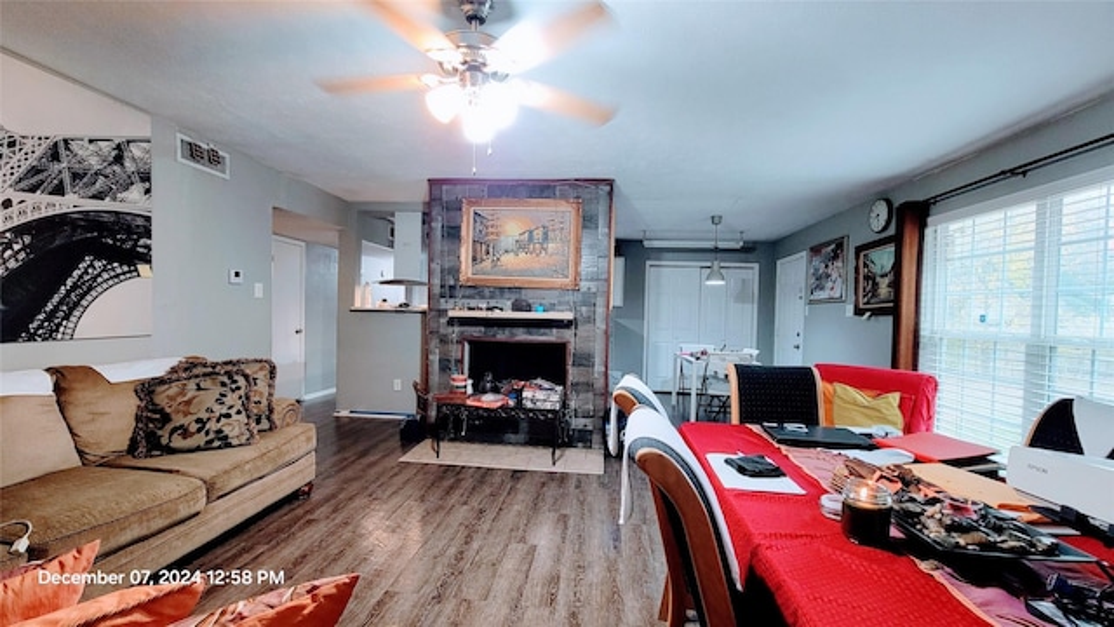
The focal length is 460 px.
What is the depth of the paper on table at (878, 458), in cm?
152.4
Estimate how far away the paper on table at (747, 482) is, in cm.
126.9
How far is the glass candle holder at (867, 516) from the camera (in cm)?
95.3
